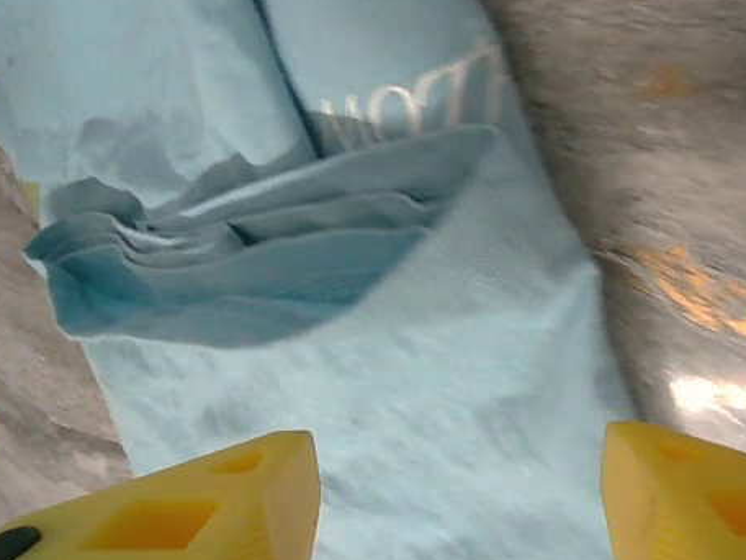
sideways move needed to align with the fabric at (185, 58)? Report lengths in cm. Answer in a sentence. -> To line the gripper up with the fabric at (185, 58), it needs to move 6.7 centimetres left.
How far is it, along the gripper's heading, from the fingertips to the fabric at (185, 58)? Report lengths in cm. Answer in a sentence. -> For the fingertips to be even with the fabric at (185, 58), the arm must advance 9.2 centimetres.
